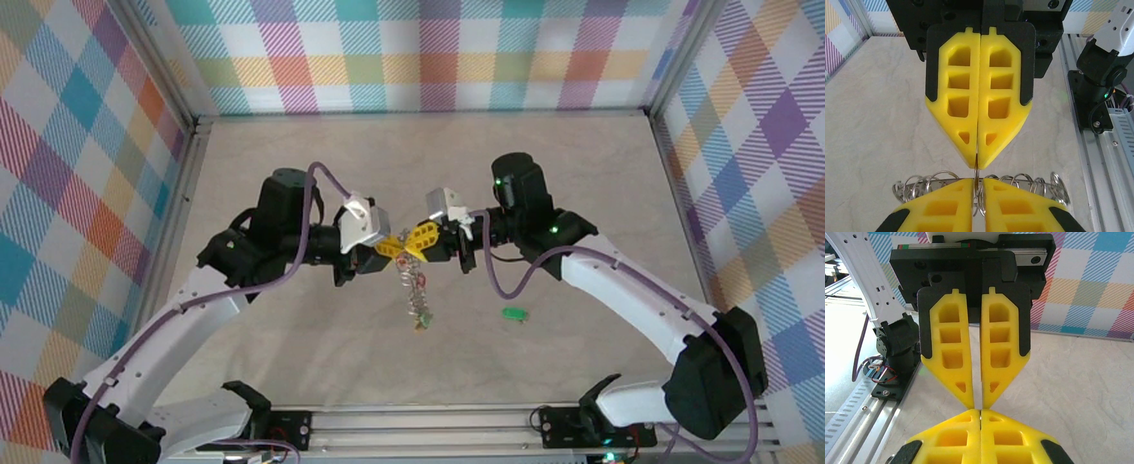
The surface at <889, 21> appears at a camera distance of 74.1 cm.
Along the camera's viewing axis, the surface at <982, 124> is 8.7 cm out.
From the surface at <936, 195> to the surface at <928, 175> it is 32.9 cm.
